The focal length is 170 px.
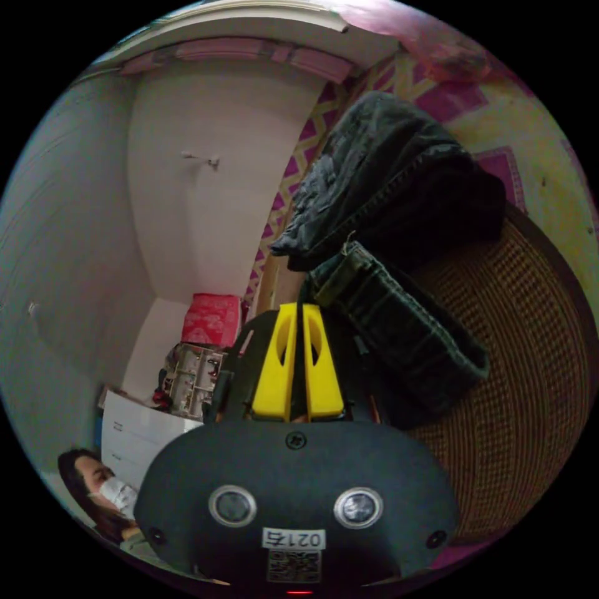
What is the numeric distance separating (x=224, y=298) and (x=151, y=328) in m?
1.678

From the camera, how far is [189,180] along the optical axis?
5.135 ft

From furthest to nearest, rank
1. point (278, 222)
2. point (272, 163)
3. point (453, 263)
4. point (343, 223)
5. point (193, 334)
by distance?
point (193, 334), point (278, 222), point (272, 163), point (343, 223), point (453, 263)

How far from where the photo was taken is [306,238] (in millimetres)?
312

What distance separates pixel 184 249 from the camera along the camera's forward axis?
238.8 cm

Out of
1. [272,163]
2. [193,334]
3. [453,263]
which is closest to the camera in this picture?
[453,263]

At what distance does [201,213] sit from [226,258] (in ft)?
2.701

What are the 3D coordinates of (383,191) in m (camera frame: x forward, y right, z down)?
(0.172, 0.096, -0.133)

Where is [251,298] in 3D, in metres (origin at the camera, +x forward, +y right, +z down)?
(3.353, -0.990, -0.125)

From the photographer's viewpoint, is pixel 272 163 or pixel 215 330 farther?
pixel 215 330

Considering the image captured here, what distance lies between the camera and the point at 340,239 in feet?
0.841

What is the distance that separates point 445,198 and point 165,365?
12.770ft

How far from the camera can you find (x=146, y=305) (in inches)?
108.58

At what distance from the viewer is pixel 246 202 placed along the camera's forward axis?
1.912 metres

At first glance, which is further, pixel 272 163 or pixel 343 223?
pixel 272 163

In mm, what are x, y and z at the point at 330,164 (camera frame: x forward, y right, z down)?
(315, 62, -308)

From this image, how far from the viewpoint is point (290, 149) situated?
4.598 feet

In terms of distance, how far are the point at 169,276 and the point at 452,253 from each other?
12.436ft

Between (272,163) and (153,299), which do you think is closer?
(272,163)

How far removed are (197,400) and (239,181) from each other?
3.537m

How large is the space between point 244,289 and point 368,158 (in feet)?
10.858

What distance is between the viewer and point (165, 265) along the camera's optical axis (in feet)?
8.436

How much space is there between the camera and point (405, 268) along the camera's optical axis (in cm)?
23.0
